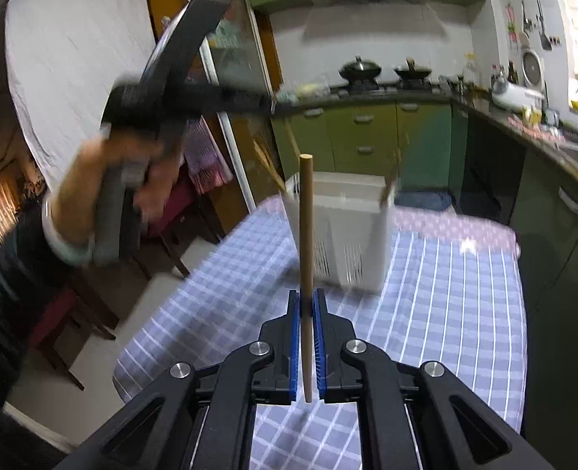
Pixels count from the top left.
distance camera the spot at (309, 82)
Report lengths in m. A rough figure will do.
1.8 meters.
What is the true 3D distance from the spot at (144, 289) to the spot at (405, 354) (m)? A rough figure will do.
1.9 meters.
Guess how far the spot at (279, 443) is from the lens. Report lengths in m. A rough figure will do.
0.2 meters.
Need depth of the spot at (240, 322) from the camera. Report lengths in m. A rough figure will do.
0.4 meters.
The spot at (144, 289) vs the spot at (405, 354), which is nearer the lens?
The spot at (405, 354).
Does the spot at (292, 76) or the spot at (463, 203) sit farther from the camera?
The spot at (292, 76).
